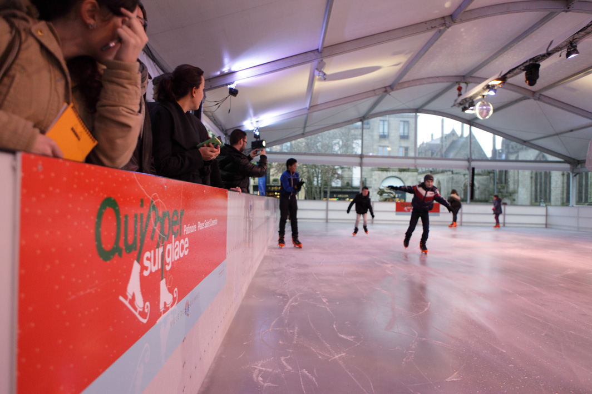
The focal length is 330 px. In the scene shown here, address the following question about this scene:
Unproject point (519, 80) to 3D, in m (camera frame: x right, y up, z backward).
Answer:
(6.97, 3.63, -10.18)

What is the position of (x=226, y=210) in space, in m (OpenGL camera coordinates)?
(-0.40, -0.08, -1.90)

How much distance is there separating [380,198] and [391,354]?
44.4 feet

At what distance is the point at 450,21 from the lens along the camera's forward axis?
21.6 ft

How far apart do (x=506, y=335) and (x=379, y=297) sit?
3.17 feet

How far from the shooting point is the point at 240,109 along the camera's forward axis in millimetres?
8133

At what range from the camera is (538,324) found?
2.24 m

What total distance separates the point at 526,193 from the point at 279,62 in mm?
17255

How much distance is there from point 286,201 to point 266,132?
717 cm

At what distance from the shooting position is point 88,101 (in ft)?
2.67

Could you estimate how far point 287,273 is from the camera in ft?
11.9

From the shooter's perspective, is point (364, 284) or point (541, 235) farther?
point (541, 235)

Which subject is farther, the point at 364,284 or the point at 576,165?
the point at 576,165

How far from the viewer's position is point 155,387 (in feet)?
2.99

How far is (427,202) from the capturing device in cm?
532

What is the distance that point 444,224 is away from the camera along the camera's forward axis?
44.1ft

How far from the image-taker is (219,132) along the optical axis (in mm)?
8805

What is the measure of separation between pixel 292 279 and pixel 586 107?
12220 mm

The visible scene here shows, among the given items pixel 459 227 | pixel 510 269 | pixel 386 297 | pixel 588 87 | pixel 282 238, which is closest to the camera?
pixel 386 297

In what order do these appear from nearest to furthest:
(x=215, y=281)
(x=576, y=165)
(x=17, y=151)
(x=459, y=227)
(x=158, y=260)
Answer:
(x=17, y=151) → (x=158, y=260) → (x=215, y=281) → (x=459, y=227) → (x=576, y=165)

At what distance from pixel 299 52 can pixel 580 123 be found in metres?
11.6

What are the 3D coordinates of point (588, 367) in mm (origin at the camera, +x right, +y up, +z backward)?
(1504, -874, -1676)
